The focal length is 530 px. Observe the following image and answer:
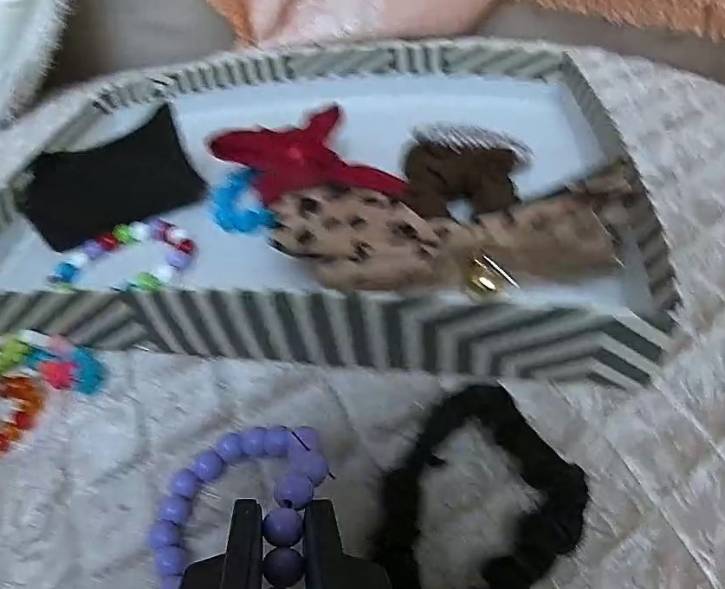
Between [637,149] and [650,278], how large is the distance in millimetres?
149

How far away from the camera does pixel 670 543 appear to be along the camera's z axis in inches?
4.85

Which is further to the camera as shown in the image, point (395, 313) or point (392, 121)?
point (392, 121)

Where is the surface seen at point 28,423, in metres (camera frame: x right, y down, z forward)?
(-0.130, 0.048, 0.174)

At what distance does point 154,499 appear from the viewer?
14.8 cm

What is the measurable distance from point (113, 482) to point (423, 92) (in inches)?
11.20

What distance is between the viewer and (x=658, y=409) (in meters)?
0.157

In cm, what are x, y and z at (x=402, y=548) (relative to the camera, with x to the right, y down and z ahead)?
(1.2, 6.5, 12.7)

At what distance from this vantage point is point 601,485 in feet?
0.458

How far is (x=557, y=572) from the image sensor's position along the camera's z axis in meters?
0.123

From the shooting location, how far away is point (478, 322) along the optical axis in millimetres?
153

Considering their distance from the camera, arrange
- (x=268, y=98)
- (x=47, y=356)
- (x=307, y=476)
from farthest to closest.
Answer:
(x=268, y=98) → (x=47, y=356) → (x=307, y=476)

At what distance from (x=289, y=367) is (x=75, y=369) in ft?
0.280

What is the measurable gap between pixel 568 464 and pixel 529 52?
258 mm

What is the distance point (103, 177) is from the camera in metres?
0.240

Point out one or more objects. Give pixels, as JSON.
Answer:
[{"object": "purple bead bracelet", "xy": [178, 511]}]

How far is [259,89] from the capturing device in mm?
342

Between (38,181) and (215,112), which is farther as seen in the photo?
(215,112)
